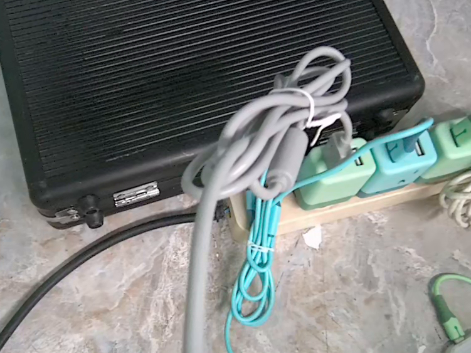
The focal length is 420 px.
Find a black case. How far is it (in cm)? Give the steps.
Location: (150, 21)
Edge pixels: (8, 98), (387, 10)
Size in pixels = √((387 − 8)² + (98 − 10)²) = 389 px
Real size ≈ 29.0 cm
Depth = focal length × real size ÷ size in pixels = 420 × 29.0 ÷ 389 = 31.3 cm
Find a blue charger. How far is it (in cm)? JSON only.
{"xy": [406, 157], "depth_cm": 27.3}
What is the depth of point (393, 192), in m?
0.322
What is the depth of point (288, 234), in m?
0.340
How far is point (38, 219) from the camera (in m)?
0.335
